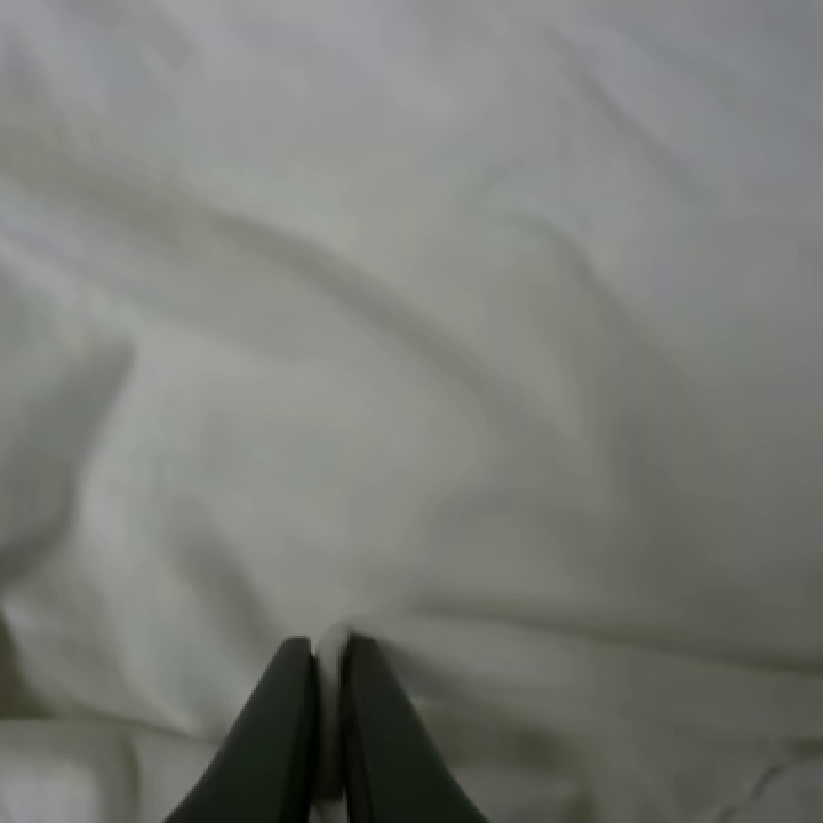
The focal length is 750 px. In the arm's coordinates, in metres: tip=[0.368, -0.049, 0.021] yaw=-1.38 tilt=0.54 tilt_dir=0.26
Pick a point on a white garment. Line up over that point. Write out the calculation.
White garment: pixel (190, 330)
Where the gripper would land: (339, 627)
Gap right in the image: about -0.027 m
Gap up in the image: about 0.051 m
Image right, in the arm's axes = (cos(yaw), sin(yaw)) = (cos(-1.38), sin(-1.38)) = (0.190, -0.982)
Image up, in the arm's axes = (-sin(yaw), cos(yaw)) = (0.982, 0.190)
Move = gap right * image right + gap up * image up = -0.027 * (0.190, -0.982) + 0.051 * (0.982, 0.190) = (0.045, 0.036) m
Goal = tip + move = (0.368, -0.049) + (0.045, 0.036) = (0.413, -0.013) m
Distance to move = sqrt(0.045^2 + 0.036^2) = 0.058 m
Lined up before moving (within 0.02 m)? 0.058 >= 0.02, so no
